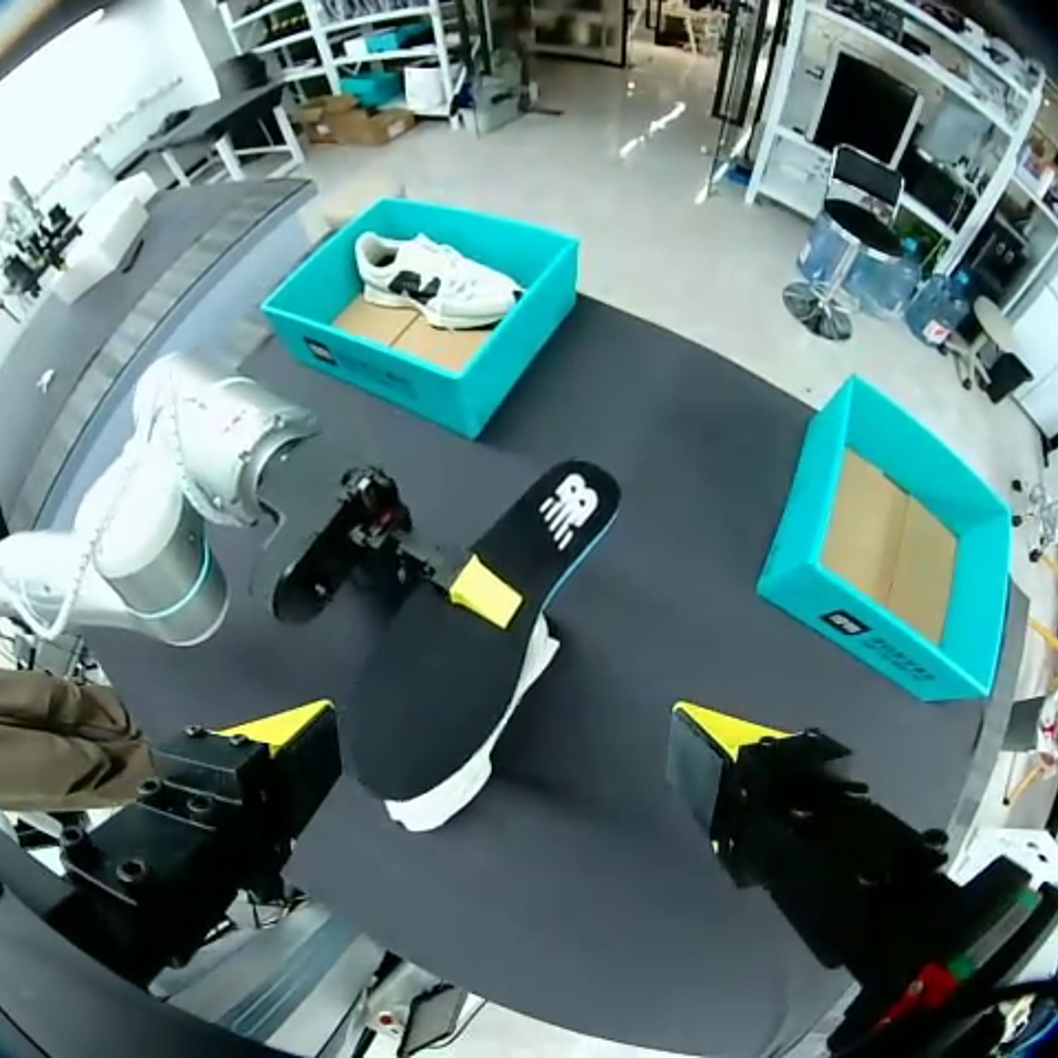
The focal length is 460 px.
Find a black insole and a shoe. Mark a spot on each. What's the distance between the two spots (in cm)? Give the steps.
Black insole: pixel (435, 688), depth ≈ 24.8 cm
Shoe: pixel (419, 274), depth ≈ 61.0 cm
Offset across the image ≈ 49.6 cm
Depth offset = 61.0 - 24.8 = 36.2 cm
Total distance = √(offset across the image² + depth offset²) = √(49.6² + 36.2²) = 61.4 cm
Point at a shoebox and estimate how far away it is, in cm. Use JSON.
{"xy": [891, 552], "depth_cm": 51.5}
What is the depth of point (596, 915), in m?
0.424
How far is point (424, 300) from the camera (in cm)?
64.0
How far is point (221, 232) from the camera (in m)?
0.894
